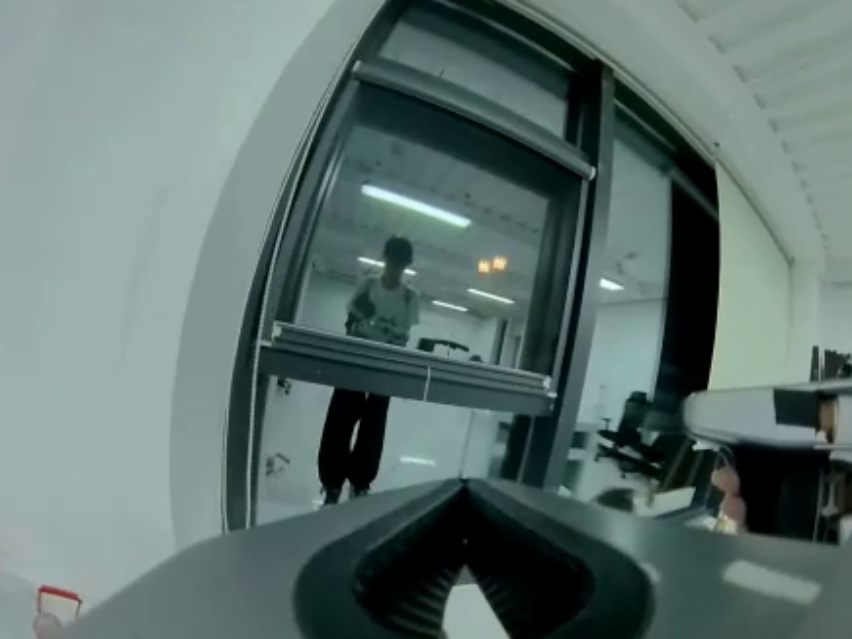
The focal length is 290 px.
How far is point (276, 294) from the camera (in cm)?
55.2
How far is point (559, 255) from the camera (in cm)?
85.3
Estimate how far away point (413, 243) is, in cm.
72.9
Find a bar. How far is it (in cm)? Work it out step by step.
Pixel: (413, 372)
Endpoints: (401, 397), (409, 348)
Size in pixels = √((409 - 401)² + (397 - 348)²) = 50 px
True size ≈ 11.4 cm
Distance = focal length × true size / size in pixels = 290 × 11.4 / 50 = 66.1 cm
